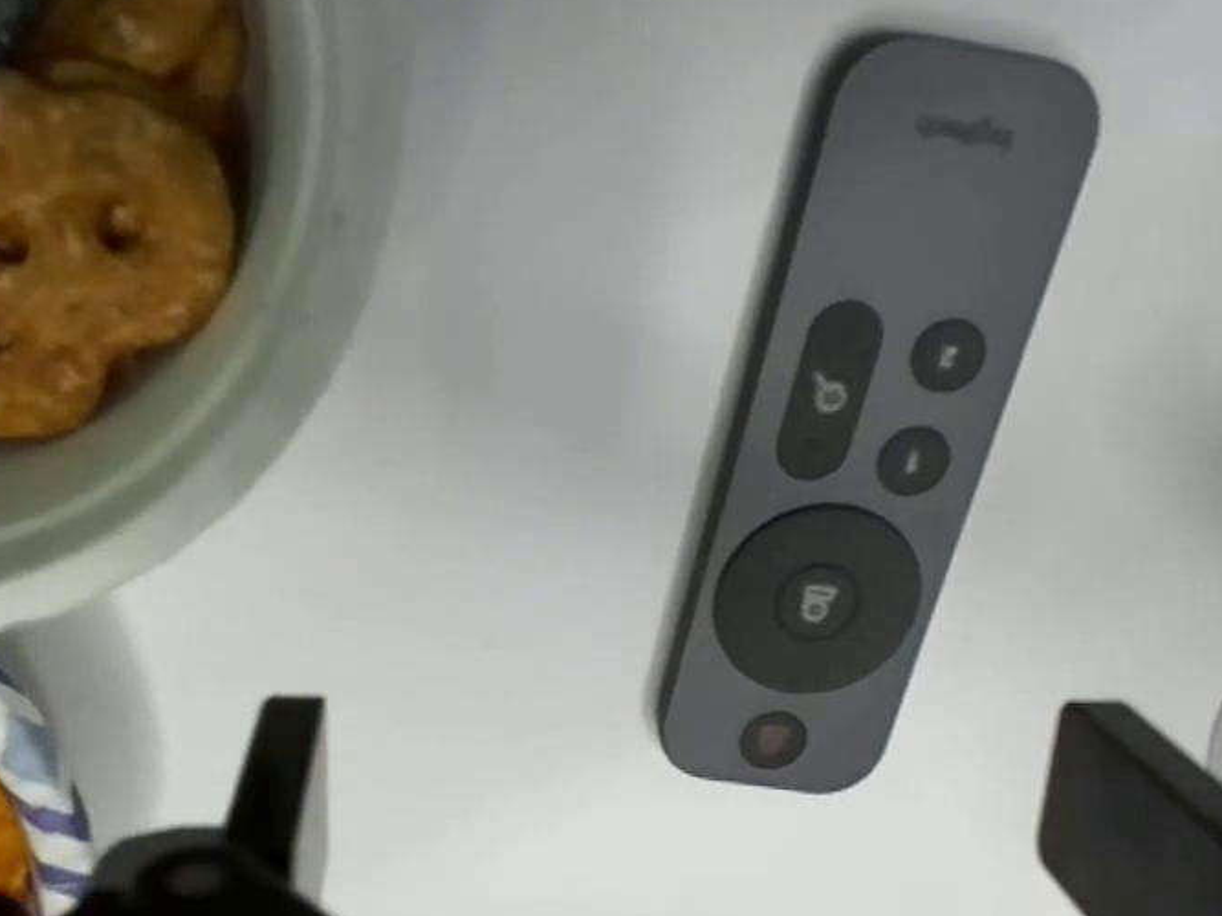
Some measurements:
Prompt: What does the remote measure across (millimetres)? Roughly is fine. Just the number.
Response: 51

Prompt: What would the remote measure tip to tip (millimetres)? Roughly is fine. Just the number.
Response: 142

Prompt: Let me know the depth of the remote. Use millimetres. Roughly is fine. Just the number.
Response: 243

